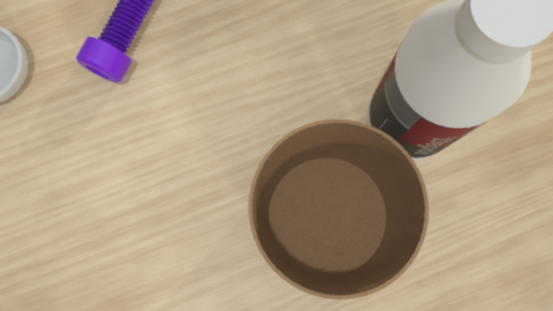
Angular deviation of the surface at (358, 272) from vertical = 10°
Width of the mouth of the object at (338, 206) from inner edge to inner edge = 83 millimeters
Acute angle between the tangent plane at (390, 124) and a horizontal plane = 90°
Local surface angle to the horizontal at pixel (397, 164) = 89°
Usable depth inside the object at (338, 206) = 71 millimeters
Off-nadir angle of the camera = 11°
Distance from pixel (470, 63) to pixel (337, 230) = 147 millimeters
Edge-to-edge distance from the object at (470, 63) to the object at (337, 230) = 11 millimeters
